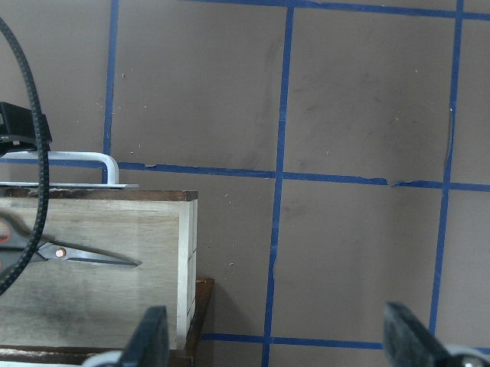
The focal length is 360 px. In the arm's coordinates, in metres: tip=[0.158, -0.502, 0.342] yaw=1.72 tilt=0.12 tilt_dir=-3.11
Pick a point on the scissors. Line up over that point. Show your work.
Scissors: at (14, 240)
Going straight down, the gripper lands at: (254, 229)
Error right in the image: about -0.254 m
Error up in the image: about 0.008 m, after correcting for the viewing angle (in raw pixels, the point is below the landing spot)
Image right, in the arm's axes = (cos(yaw), sin(yaw)) = (cos(1.72), sin(1.72)) = (-0.149, 0.989)
Image up, in the arm's axes = (-sin(yaw), cos(yaw)) = (-0.989, -0.149)
Move = error right * image right + error up * image up = -0.254 * (-0.149, 0.989) + 0.008 * (-0.989, -0.149) = (0.030, -0.252) m
Target = tip + move = (0.158, -0.502) + (0.030, -0.252) = (0.188, -0.754) m
Length of the move = sqrt(0.030^2 + (-0.252)^2) = 0.254 m
Lined up already (within 0.02 m)? 0.254 >= 0.02, so no
